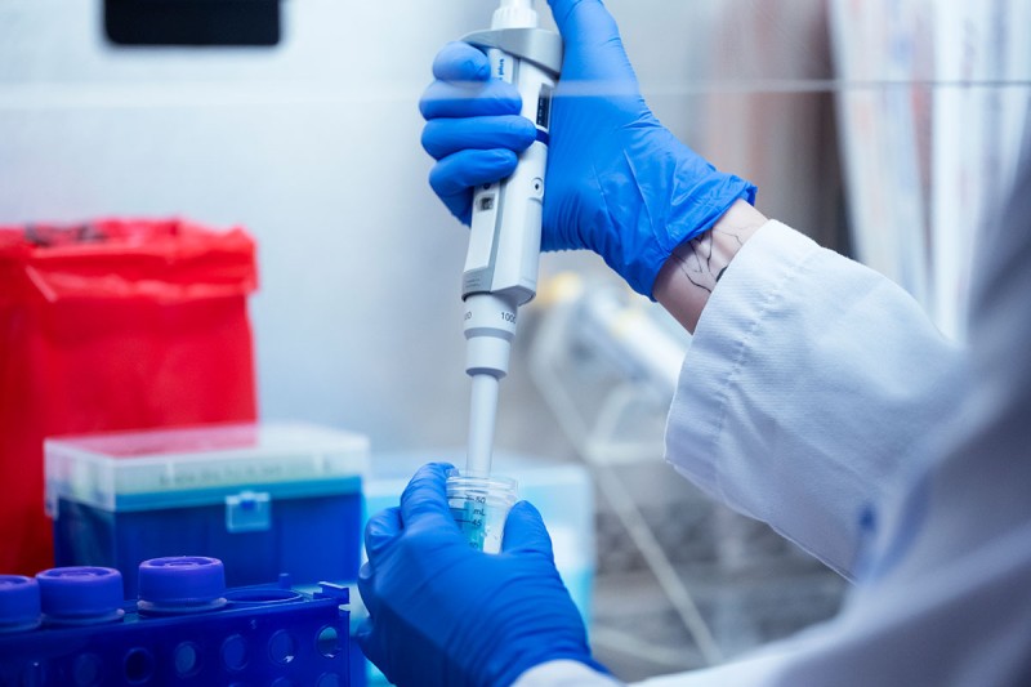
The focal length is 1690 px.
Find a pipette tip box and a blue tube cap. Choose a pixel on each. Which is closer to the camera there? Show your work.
Pipette tip box: pixel (211, 499), depth ≈ 74.7 cm
Blue tube cap: pixel (182, 584), depth ≈ 62.1 cm
Comparison: 62.1 < 74.7
Closer to the camera: blue tube cap
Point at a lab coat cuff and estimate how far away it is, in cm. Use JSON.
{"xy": [728, 347], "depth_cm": 72.1}
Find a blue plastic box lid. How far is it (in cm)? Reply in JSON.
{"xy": [201, 464], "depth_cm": 75.1}
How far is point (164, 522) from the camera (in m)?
0.73
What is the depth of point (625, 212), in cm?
74.9
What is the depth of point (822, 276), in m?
0.72
